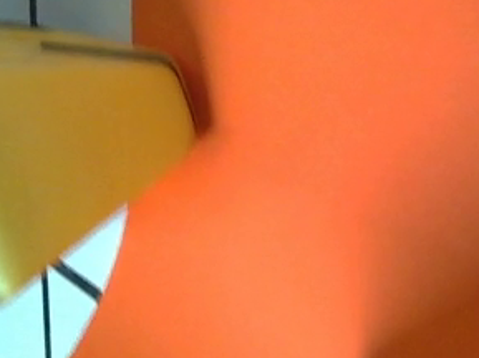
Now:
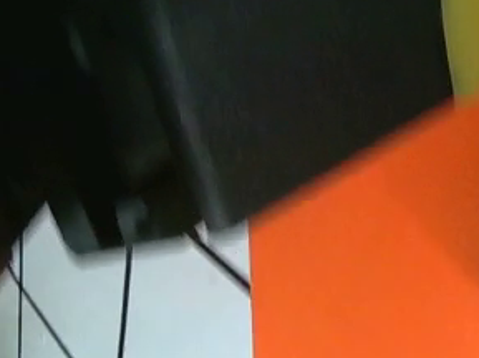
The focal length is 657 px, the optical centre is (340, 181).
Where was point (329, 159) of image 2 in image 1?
moved
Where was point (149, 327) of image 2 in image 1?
out of view
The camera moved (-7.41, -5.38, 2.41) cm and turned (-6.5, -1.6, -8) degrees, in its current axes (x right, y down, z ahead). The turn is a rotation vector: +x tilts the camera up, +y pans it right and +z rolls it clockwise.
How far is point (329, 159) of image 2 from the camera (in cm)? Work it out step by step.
In image 1: it moved, so can't triangulate
Depth ~ 7.6 cm
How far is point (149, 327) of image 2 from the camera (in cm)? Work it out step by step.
In image 1: out of view, so can't triangulate
Depth ~ 21.7 cm
